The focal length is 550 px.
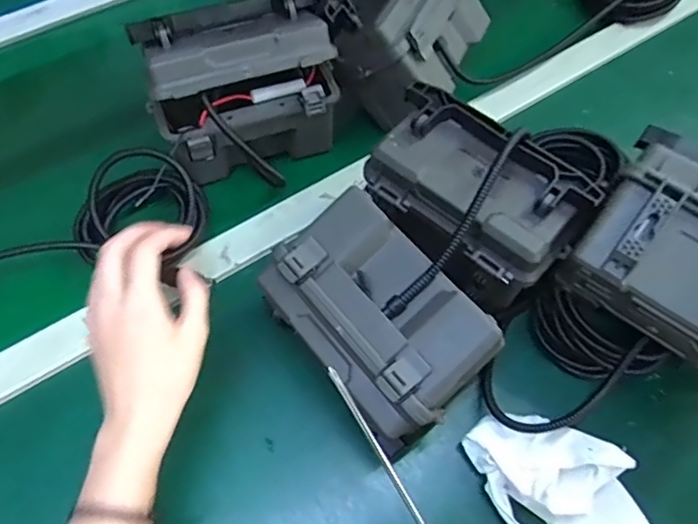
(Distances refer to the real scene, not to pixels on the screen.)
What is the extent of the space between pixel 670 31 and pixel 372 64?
352mm

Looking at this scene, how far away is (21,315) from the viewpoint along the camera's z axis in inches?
26.18

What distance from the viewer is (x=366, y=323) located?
397mm

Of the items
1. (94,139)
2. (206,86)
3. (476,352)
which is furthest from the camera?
(94,139)

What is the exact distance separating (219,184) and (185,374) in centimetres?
26.1

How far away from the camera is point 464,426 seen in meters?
0.462

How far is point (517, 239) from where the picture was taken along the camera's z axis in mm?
419

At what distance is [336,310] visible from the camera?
0.405m

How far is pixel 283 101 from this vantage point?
1.748 feet

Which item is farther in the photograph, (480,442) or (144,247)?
(480,442)

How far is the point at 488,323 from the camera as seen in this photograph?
1.233ft

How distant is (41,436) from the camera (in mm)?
432

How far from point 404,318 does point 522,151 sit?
16.2 centimetres

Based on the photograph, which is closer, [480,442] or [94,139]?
[480,442]

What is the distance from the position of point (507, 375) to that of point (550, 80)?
0.517 metres

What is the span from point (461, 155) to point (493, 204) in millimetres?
54

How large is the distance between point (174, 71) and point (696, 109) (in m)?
0.649

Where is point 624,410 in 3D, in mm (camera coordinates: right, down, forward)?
(230, 124, 464)

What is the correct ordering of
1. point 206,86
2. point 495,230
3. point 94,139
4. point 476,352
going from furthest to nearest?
point 94,139 > point 206,86 > point 495,230 > point 476,352

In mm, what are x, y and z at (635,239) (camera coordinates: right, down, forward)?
(200, -16, 392)

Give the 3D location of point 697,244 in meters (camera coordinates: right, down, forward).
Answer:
(0.242, -0.012, 0.389)

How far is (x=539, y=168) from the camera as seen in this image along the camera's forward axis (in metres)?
0.437

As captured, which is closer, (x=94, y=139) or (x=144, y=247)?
(x=144, y=247)
